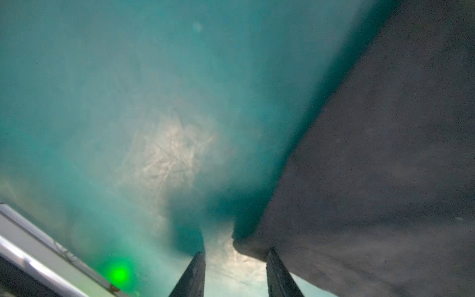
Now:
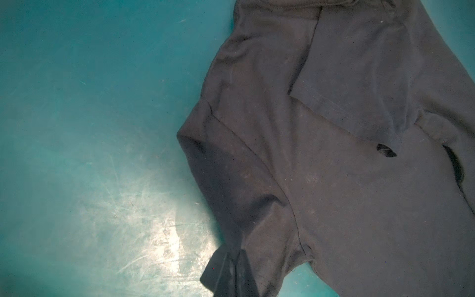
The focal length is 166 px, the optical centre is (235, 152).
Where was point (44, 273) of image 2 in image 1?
[115, 219]
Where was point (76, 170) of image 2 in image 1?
[170, 54]
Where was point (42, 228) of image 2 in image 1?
[113, 151]
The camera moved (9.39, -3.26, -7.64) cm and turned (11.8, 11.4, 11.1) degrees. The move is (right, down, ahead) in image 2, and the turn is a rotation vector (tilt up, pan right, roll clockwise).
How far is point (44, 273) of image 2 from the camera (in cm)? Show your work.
Match in image 1: (115, 219)
Lens distortion: small, but non-square pixels can throw off triangulation
Depth ≈ 14.6 cm
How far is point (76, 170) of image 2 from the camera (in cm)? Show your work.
Match in image 1: (170, 54)
Lens distortion: small, but non-square pixels can throw off triangulation
Depth ≈ 14.9 cm
